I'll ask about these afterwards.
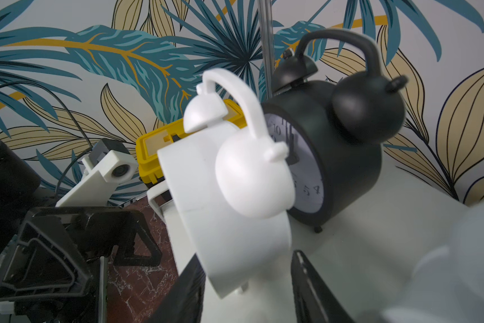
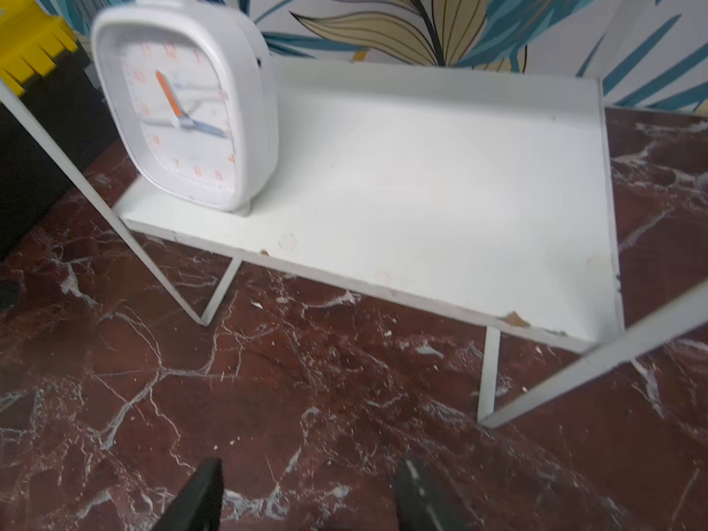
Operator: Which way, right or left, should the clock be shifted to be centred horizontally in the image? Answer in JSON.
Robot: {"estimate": "right"}
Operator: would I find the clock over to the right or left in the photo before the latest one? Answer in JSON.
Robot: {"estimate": "right"}
